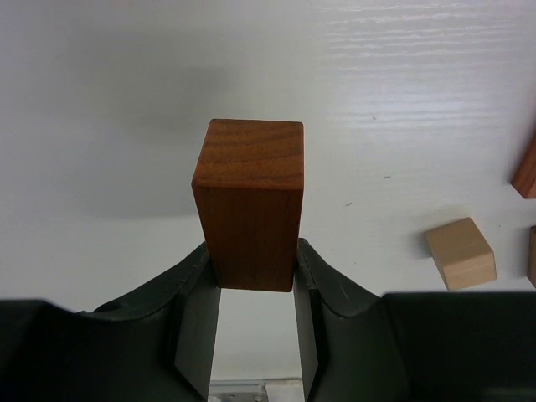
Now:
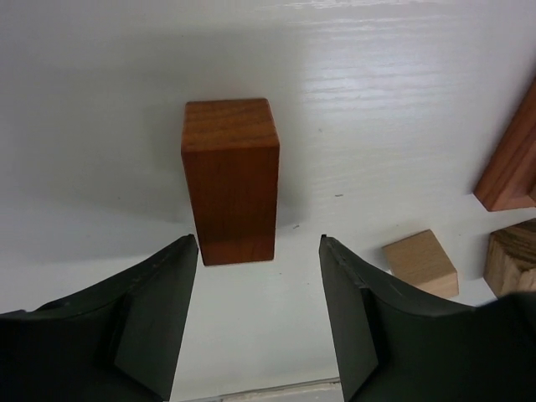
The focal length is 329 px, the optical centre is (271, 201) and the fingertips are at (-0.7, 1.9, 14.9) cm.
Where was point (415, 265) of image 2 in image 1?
[454, 247]
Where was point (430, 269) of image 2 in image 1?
[467, 250]
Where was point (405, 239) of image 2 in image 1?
[446, 226]
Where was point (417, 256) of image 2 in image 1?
[456, 239]
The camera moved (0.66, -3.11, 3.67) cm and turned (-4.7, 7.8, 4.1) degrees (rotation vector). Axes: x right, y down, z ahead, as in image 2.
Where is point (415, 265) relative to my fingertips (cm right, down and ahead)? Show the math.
Match in image 1: (454, 247)
Lens distortion: small
With the camera's turn undone = (454, 247) rotated by (4.7, -7.8, -4.1) degrees = (400, 207)
Disparity in y = 207 - 265 = -58 px
Pixels from centre = 207 - 201 = 6 px
Depth = (focal length * move down - pixels from centre * move ahead) / disparity = (329 * (-3.11) - 6 * 3.67) / (-58) = (-1023.19 - 22.02) / (-58) = -1045.21 / (-58) = 18.0 cm
Right of the camera = (x - centre x) * depth / focal length = (415 - 271) * 18.0 / 329 = 7.9 cm
Down from the camera = (y - centre y) * depth / focal length = (265 - 201) * 18.0 / 329 = 3.5 cm
From the fingertips = (right, down, depth) - fingertips = (7.9, 3.5, 18.0) - (-0.7, 1.9, 14.9) = (8.6, 1.6, 3.1) cm
Between the fingers? no
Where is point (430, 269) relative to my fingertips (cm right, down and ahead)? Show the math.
Match in image 1: (467, 250)
Lens distortion: small
With the camera's turn undone = (467, 250) rotated by (4.7, -7.8, -4.1) degrees = (411, 209)
Disparity in y = 209 - 269 = -60 px
Pixels from centre = 209 - 201 = 8 px
Depth = (focal length * move down - pixels from centre * move ahead) / disparity = (329 * (-3.11) - 8 * 3.67) / (-60) = (-1023.19 - 29.36) / (-60) = -1052.55 / (-60) = 17.5 cm
Right of the camera = (x - centre x) * depth / focal length = (430 - 271) * 17.5 / 329 = 8.5 cm
Down from the camera = (y - centre y) * depth / focal length = (269 - 201) * 17.5 / 329 = 3.6 cm
From the fingertips = (right, down, depth) - fingertips = (8.5, 3.6, 17.5) - (-0.7, 1.9, 14.9) = (9.2, 1.7, 2.6) cm
Between the fingers? no
